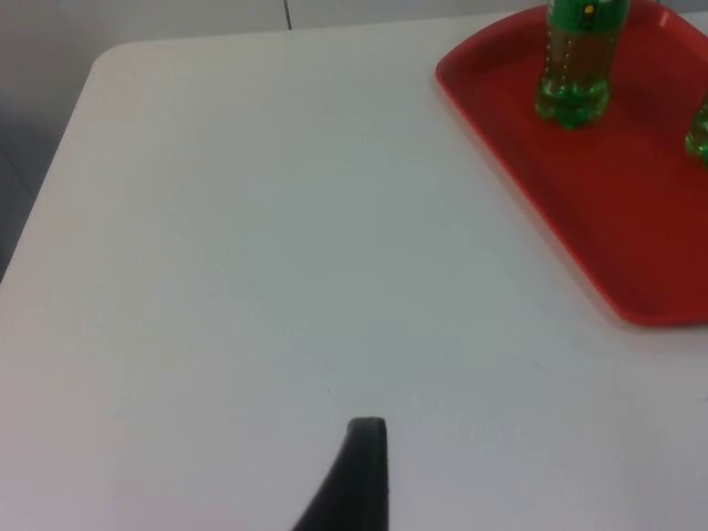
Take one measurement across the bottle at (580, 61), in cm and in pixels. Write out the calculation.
Real size: about 5.2 cm
Endpoints: (546, 57), (610, 65)
Apparent size = sqrt((610 - 546)^2 + (65 - 57)^2) = 64 px
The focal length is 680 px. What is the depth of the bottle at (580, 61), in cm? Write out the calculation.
Distance from the camera = focal length * real size / apparent size = 680 * 5.2 / 64 = 55.2 cm
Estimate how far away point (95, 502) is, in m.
0.413
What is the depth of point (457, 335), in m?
0.469
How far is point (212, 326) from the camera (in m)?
0.491
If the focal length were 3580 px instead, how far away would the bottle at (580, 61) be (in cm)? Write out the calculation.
Distance from the camera = focal length * real size / apparent size = 3580 * 5.2 / 64 = 290.9 cm
